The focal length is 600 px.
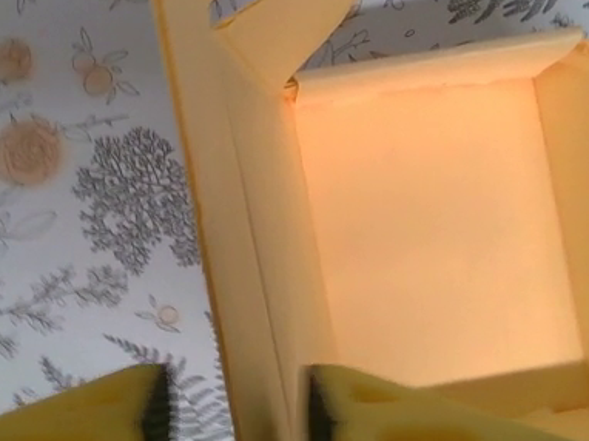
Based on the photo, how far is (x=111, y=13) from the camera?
0.241 meters

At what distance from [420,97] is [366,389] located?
0.185 m

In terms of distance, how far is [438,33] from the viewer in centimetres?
24.9

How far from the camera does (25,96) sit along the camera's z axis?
0.240m

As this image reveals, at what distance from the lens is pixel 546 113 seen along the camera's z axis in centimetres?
24.8

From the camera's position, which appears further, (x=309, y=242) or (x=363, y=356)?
(x=363, y=356)

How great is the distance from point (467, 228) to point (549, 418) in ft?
0.265

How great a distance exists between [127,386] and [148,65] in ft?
0.615

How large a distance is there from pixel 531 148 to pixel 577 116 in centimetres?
2.3

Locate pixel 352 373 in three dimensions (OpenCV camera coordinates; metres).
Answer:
(0.008, 0.021, 0.088)

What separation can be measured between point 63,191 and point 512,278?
18.7cm

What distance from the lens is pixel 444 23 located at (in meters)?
0.249

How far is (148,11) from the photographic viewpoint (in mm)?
242

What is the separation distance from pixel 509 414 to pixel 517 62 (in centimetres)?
13.8

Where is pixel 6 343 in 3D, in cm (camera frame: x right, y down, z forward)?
(-12.1, 5.2, 24.6)

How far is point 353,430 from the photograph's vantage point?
72 mm

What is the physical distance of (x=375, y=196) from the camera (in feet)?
0.818

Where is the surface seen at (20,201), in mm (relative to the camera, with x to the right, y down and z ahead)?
(-115, -8, 243)

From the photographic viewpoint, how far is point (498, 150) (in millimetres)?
252
